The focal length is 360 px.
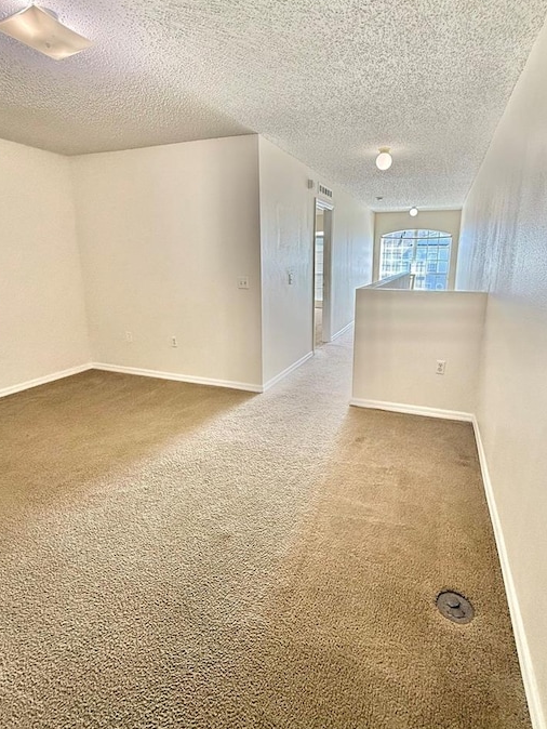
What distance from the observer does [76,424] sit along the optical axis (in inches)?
126

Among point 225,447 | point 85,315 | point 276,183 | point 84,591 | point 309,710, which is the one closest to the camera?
point 309,710

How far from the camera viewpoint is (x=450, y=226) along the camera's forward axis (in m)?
7.94

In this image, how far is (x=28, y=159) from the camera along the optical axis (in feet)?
12.1

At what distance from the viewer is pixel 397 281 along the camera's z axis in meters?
5.04

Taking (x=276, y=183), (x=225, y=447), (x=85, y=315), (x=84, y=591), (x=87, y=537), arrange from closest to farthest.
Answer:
(x=84, y=591) < (x=87, y=537) < (x=225, y=447) < (x=276, y=183) < (x=85, y=315)

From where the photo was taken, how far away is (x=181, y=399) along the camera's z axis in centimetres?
369

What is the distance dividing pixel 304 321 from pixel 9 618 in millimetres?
3802

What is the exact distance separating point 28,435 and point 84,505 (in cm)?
121

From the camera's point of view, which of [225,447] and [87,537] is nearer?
[87,537]

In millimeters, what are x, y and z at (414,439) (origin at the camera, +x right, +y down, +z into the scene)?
(1097, 561, 2780)

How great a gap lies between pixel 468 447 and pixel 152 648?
7.44ft

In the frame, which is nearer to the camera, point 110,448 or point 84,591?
point 84,591

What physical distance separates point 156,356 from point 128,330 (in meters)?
0.48

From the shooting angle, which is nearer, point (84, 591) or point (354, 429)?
point (84, 591)

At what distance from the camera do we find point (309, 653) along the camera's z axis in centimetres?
135

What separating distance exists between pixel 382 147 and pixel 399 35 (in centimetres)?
199

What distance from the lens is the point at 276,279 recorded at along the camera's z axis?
379cm

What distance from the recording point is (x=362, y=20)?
60.5 inches

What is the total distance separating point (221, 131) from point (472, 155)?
8.92 ft

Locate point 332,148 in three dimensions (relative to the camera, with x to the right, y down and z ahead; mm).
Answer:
(618, -2249, 3537)

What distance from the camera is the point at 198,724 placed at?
1190 millimetres

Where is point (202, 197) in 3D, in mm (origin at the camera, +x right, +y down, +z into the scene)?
(-694, -1684, 3535)
